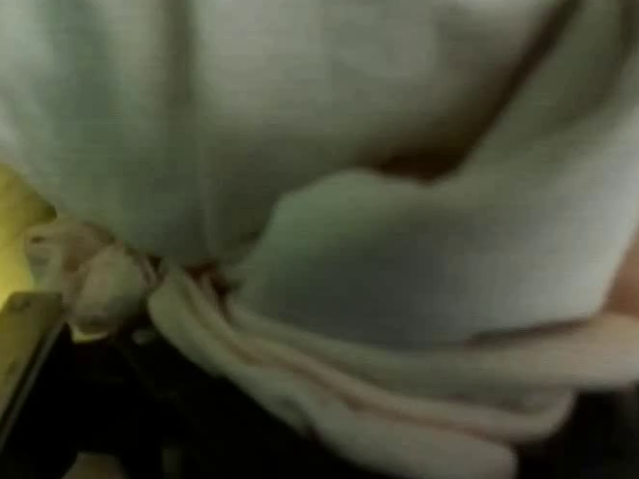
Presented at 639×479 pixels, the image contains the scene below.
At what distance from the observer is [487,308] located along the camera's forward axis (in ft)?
0.332

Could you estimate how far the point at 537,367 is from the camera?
0.101 m

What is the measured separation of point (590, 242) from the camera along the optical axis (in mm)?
100

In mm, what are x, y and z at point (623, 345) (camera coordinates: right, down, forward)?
(39, 14, 103)

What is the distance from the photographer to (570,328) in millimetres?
104

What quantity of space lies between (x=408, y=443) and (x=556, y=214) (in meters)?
0.036

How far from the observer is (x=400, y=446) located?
3.79 inches

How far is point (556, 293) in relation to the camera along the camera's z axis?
101 mm

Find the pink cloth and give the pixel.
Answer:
(163, 81)

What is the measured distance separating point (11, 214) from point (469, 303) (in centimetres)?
15.2

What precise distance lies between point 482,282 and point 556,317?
0.011 m

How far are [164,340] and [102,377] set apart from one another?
12mm

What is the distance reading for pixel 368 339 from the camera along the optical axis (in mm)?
106

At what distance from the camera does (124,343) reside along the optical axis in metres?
0.115

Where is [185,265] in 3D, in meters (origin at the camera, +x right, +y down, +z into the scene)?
(-0.026, 0.005, 0.135)
